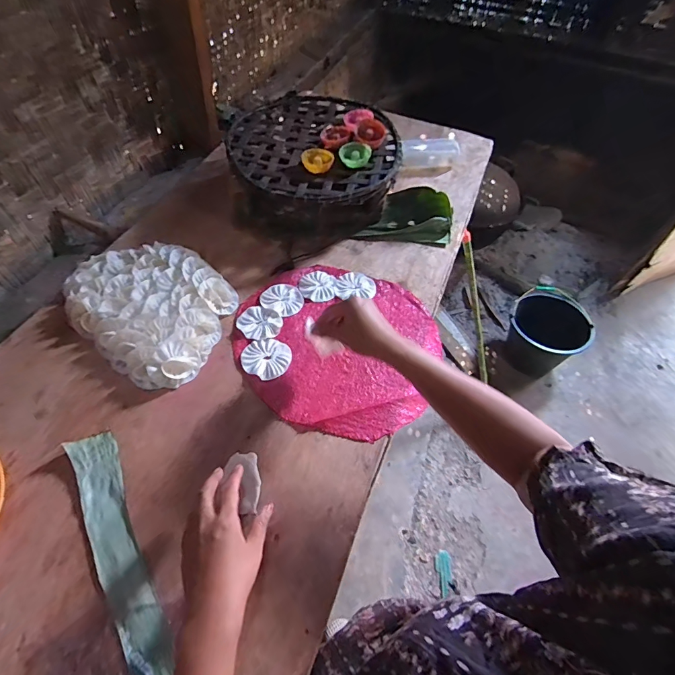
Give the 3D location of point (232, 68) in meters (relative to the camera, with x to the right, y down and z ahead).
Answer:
(-0.323, -0.826, 1.199)

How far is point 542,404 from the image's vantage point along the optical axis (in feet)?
5.52

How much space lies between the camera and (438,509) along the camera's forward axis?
1.43 m

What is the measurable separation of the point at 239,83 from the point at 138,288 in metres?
0.94

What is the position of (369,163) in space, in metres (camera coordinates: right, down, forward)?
(0.064, -0.349, 0.780)

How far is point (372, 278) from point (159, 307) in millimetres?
396

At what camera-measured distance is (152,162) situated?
1044mm

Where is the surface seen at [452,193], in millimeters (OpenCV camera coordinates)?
(279, -349, 948)

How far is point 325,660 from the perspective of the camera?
0.44 m

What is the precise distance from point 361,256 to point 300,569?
571 mm

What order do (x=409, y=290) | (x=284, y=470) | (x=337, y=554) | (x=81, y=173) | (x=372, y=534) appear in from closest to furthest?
1. (x=337, y=554)
2. (x=284, y=470)
3. (x=409, y=290)
4. (x=81, y=173)
5. (x=372, y=534)

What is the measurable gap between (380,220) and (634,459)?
1518mm

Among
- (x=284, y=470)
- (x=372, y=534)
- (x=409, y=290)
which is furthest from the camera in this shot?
(x=372, y=534)

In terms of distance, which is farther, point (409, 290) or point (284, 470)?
point (409, 290)

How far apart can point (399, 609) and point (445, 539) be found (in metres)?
1.03

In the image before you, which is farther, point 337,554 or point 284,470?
point 284,470

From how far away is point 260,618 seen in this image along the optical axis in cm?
45.8

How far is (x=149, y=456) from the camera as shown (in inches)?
22.00

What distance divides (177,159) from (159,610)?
1.08 meters

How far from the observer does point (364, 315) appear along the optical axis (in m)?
0.52

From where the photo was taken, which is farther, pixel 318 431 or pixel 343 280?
pixel 343 280

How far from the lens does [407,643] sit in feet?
0.99

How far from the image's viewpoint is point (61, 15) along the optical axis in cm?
72.2
